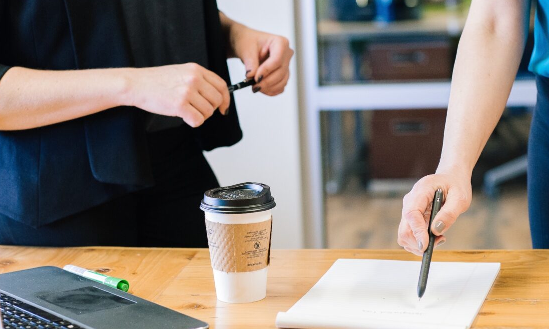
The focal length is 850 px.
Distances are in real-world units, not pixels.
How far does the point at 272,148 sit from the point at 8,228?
60.4 inches

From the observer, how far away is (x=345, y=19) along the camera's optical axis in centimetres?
300

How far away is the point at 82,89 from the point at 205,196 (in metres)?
0.36

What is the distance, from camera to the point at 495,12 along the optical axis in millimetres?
1353

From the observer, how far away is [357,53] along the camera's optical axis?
9.91 ft

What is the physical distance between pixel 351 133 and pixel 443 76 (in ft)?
1.24

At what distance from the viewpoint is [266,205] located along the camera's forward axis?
1055 mm

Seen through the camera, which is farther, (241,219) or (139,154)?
(139,154)

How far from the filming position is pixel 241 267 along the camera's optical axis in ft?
3.51

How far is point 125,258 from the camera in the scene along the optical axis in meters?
1.32

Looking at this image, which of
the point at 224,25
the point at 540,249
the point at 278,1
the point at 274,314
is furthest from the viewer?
the point at 278,1

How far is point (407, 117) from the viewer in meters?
3.02

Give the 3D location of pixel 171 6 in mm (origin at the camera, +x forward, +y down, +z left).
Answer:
(1554, -284, 186)

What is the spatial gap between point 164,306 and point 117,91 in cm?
39

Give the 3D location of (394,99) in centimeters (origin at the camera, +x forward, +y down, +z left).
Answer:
(296, -22, -42)

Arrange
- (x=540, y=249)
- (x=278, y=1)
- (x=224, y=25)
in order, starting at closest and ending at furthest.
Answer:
(x=540, y=249) → (x=224, y=25) → (x=278, y=1)

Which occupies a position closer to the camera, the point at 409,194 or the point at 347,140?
the point at 409,194

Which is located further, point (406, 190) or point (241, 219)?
point (406, 190)

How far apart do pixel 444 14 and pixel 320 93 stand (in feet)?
1.69

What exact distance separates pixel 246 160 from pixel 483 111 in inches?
66.1

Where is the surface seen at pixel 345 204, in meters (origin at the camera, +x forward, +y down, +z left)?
(3.19, 0.15, -0.27)

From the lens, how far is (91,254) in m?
1.34

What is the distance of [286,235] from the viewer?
2970 mm
